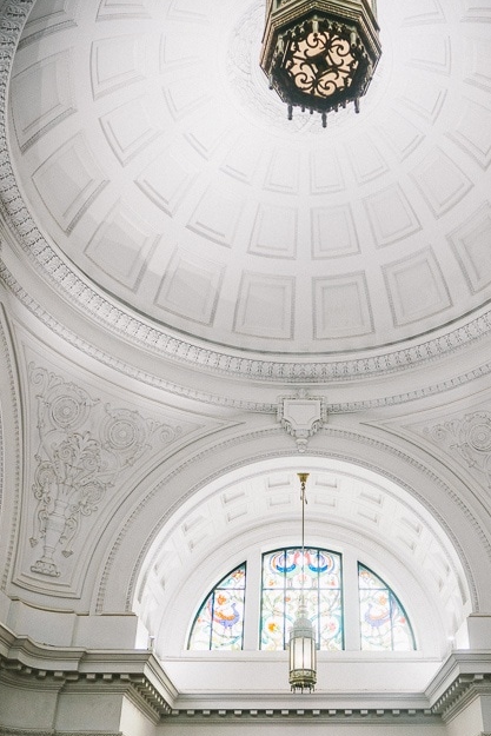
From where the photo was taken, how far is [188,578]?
587 inches

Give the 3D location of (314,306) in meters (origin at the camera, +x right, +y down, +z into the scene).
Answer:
(1.33, -1.15, 13.61)

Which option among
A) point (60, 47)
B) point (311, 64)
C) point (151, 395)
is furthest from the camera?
point (151, 395)

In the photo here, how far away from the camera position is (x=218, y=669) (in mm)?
13654

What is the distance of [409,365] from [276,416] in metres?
2.66

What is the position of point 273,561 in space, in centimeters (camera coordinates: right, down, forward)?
(62, 425, 1527)

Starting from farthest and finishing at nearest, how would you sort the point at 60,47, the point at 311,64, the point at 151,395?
1. the point at 151,395
2. the point at 60,47
3. the point at 311,64

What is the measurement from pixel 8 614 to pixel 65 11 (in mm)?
8895

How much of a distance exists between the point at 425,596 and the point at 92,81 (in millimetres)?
11347

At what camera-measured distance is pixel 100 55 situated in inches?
446

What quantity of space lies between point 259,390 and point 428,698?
6.50 metres

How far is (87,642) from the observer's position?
1121 centimetres

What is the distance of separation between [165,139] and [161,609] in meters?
8.91

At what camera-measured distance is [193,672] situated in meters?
13.6

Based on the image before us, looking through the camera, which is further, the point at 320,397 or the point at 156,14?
the point at 320,397

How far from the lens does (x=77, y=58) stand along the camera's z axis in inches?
439

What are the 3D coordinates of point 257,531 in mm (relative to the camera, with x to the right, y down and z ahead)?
(258, 3605, 15352)

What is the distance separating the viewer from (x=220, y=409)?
1328 cm

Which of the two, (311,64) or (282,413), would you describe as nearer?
(311,64)

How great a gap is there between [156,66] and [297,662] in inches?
378

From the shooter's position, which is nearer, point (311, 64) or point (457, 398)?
point (311, 64)

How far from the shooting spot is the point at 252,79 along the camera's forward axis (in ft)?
39.7

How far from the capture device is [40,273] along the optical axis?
11.7 m
